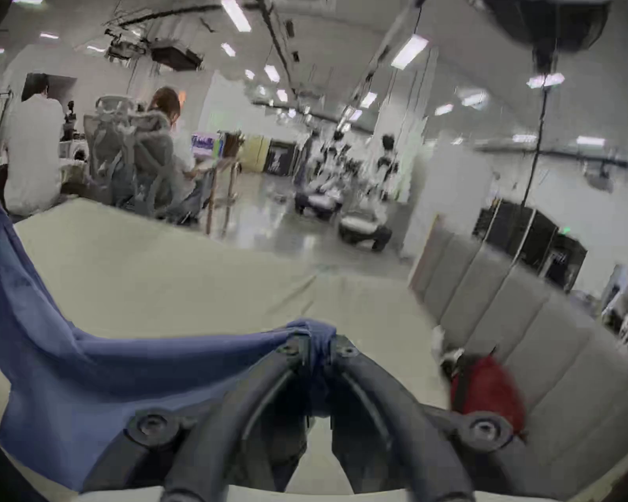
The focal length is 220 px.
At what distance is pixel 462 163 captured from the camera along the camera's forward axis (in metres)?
2.423

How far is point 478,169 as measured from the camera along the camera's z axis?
2.405m

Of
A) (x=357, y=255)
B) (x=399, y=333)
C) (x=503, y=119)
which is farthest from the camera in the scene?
(x=503, y=119)

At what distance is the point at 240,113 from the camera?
19.946 ft

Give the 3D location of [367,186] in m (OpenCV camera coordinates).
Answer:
(0.712, -0.861, 2.872)

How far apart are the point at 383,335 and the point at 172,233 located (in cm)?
94.5

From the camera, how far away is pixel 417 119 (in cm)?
476.2

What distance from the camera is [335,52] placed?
192.99 inches

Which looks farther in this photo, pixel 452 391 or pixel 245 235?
pixel 245 235

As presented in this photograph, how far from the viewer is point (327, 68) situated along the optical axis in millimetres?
5636

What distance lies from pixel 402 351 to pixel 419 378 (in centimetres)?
10.9

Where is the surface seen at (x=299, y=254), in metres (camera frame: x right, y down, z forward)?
(-0.157, 0.039, 2.403)

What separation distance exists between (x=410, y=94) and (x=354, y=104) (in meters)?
2.238

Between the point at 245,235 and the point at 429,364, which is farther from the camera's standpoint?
the point at 245,235

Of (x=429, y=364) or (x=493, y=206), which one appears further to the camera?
(x=493, y=206)

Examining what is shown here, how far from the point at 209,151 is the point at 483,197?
3.460 meters

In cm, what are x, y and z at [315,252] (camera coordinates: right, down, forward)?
(2.2, 1.4, 255.5)

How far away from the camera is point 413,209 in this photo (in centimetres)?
287.2

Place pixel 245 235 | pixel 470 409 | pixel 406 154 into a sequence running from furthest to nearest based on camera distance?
pixel 406 154 → pixel 245 235 → pixel 470 409

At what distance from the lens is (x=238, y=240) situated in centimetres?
229.3

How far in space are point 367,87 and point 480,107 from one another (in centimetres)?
369.1

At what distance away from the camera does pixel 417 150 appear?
3.162 m

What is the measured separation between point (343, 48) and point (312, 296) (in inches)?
281.06
